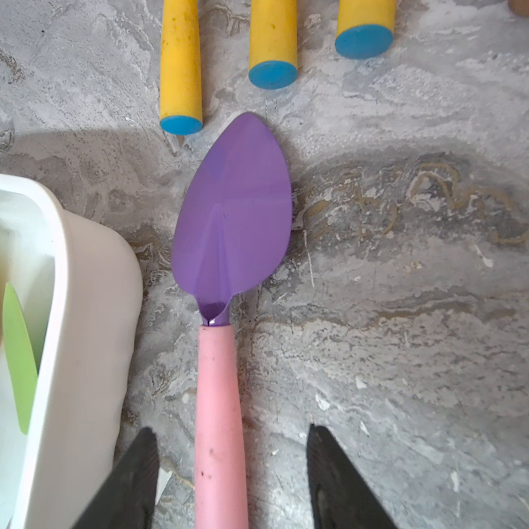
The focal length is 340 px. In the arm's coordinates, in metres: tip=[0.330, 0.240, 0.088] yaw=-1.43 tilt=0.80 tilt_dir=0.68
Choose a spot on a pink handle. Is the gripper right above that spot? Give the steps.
Pink handle: at (220, 498)
Spot straight below the gripper: (312, 398)
Error right in the picture: about -0.036 m
Error up in the picture: about -0.038 m
Picture right, in the arm's axes = (cos(yaw), sin(yaw)) = (cos(-1.43), sin(-1.43)) = (0.140, -0.990)
Picture up, in the arm's axes = (-sin(yaw), cos(yaw)) = (0.990, 0.140)
Move = error right * picture right + error up * picture up = -0.036 * (0.140, -0.990) + (-0.038) * (0.990, 0.140) = (-0.043, 0.030) m
Target = tip + move = (0.330, 0.240) + (-0.043, 0.030) = (0.287, 0.270) m
Distance to move = sqrt((-0.043)^2 + 0.030^2) = 0.052 m
Lined up (within 0.02 m)? 0.052 >= 0.02, so no
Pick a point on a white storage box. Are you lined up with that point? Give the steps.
White storage box: at (68, 263)
Spot straight below the gripper: (312, 398)
Error right in the picture: about -0.080 m
Error up in the picture: about 0.055 m
Picture right, in the arm's axes = (cos(yaw), sin(yaw)) = (cos(-1.43), sin(-1.43)) = (0.140, -0.990)
Picture up, in the arm's axes = (-sin(yaw), cos(yaw)) = (0.990, 0.140)
Move = error right * picture right + error up * picture up = -0.080 * (0.140, -0.990) + 0.055 * (0.990, 0.140) = (0.043, 0.087) m
Target = tip + move = (0.330, 0.240) + (0.043, 0.087) = (0.373, 0.327) m
Distance to move = sqrt(0.043^2 + 0.087^2) = 0.097 m
Lined up (within 0.02 m)? 0.097 >= 0.02, so no
